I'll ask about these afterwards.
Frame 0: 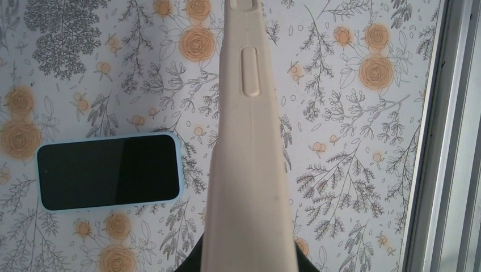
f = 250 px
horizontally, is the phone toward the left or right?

left

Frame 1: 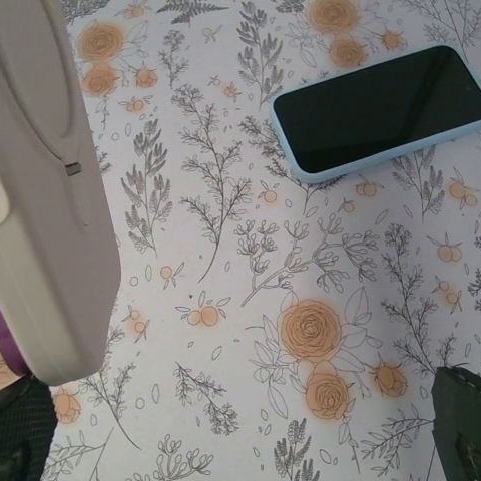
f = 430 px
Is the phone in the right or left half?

right

